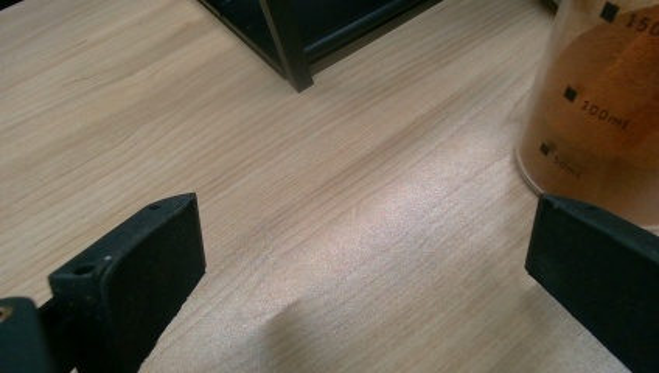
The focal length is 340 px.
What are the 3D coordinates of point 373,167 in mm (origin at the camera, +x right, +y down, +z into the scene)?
(19, -9, 148)

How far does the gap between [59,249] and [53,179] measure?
5.6cm

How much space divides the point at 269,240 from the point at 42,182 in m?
0.149

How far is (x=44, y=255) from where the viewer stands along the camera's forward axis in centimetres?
15.8

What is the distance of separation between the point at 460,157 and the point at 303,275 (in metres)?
0.080

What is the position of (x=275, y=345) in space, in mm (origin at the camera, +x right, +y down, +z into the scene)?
(-18, 54, 115)

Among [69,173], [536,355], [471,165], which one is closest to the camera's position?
[536,355]

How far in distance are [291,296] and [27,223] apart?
0.500 feet

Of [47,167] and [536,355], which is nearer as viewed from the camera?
[536,355]

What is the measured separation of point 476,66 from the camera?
0.563ft

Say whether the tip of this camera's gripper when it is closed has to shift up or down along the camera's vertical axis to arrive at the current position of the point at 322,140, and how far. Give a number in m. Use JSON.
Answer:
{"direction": "up", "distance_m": 0.030}

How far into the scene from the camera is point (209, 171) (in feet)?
0.549

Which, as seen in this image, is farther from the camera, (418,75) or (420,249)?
(418,75)

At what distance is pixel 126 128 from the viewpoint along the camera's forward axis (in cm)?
20.4

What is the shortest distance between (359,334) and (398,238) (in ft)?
0.122

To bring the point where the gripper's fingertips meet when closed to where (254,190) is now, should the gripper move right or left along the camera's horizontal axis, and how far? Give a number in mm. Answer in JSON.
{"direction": "left", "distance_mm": 44}

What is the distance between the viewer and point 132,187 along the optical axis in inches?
6.77

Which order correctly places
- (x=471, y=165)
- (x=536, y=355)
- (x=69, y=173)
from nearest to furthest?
(x=536, y=355), (x=471, y=165), (x=69, y=173)

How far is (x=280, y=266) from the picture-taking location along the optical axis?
13.2cm

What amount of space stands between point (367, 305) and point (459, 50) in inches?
5.67

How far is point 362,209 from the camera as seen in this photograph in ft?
0.449

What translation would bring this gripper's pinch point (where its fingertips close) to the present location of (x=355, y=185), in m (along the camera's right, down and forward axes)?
(0.001, -0.008, 0.031)

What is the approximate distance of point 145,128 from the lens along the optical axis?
0.654 feet

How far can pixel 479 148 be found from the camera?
0.142 m

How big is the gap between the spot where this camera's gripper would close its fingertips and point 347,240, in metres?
0.022

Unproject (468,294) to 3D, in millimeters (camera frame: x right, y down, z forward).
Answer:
(46, 36, 112)

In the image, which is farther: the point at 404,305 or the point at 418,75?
the point at 418,75
